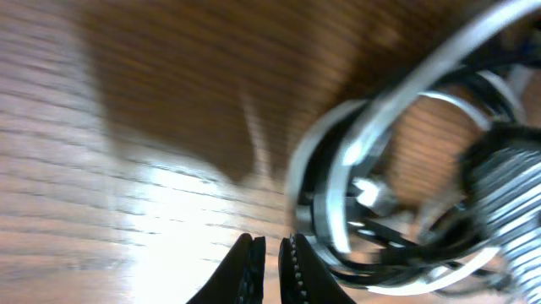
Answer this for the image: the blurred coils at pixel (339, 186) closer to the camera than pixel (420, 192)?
yes
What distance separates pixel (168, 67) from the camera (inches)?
3.3 inches.
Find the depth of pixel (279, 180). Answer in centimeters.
Around 11.5 centimeters.
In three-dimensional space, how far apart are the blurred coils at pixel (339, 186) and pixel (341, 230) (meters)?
I'd say 0.026 meters.
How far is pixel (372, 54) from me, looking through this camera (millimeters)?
It's 102 millimeters away.
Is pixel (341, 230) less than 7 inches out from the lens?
yes
